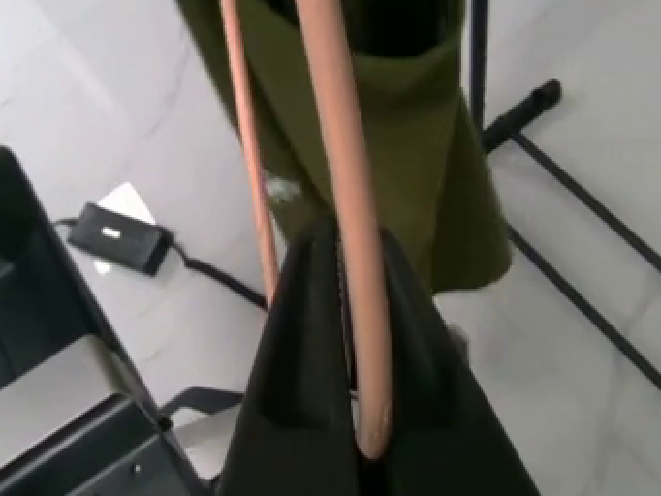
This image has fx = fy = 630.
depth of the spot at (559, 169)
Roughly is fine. 117 centimetres.
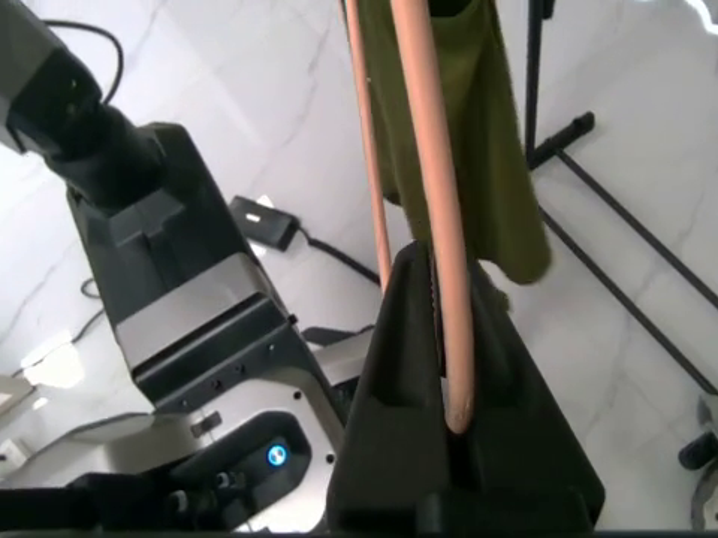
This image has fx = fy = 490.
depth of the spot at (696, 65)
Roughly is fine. 117 centimetres.
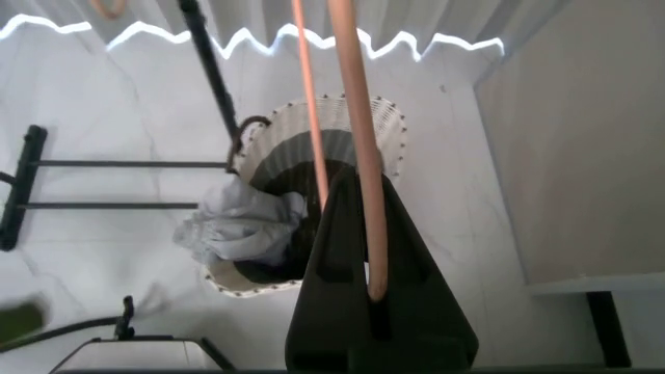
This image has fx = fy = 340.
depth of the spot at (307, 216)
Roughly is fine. 109 centimetres.
